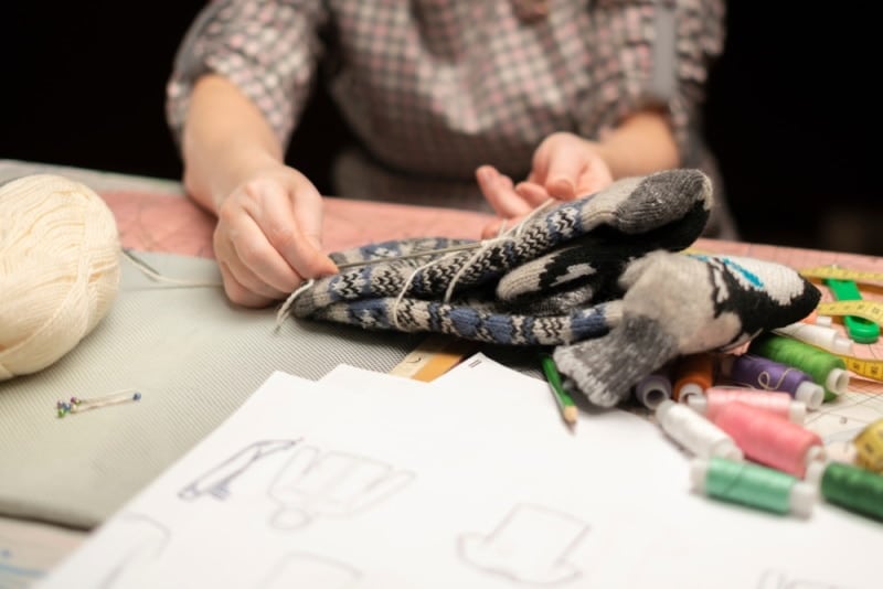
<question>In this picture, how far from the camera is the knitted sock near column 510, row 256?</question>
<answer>The depth of the knitted sock near column 510, row 256 is 75.6 centimetres.</answer>
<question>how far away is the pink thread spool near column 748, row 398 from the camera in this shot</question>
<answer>From the viewpoint of this photo, the pink thread spool near column 748, row 398 is 68.9 centimetres away.</answer>
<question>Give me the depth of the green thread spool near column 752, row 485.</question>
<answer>Relative to the camera, the green thread spool near column 752, row 485 sits at a depth of 63.2 centimetres.</answer>
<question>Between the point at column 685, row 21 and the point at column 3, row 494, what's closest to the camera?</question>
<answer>From the camera's viewpoint, the closer of the point at column 685, row 21 and the point at column 3, row 494 is the point at column 3, row 494.</answer>
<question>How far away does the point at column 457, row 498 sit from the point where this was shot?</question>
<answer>The distance between the camera and the point at column 457, row 498 comes out to 63.6 centimetres.</answer>
